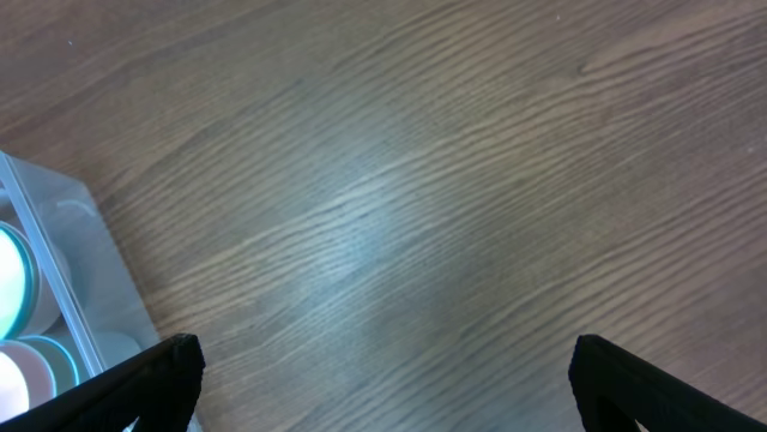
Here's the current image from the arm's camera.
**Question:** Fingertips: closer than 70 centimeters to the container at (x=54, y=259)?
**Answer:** yes

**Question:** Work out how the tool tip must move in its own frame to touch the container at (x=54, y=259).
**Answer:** 23.1 centimeters left, 7.1 centimeters down and 16.0 centimeters forward

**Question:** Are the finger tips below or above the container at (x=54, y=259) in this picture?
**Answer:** below

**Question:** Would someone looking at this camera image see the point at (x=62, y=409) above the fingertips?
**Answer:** no

